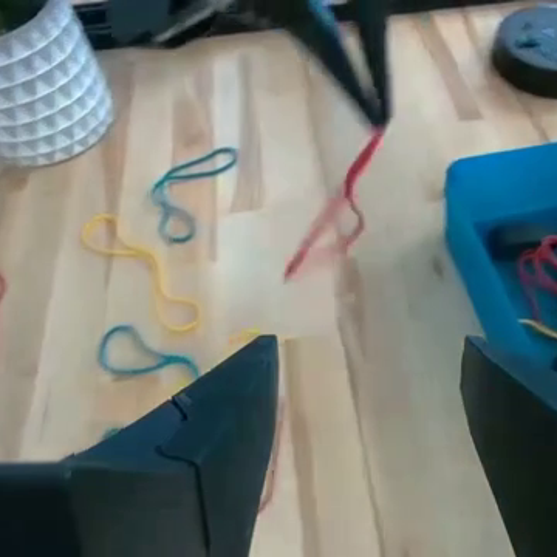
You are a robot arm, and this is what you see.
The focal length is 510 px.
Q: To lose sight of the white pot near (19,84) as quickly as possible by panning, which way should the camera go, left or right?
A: right
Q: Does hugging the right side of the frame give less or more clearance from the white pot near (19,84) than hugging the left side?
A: more
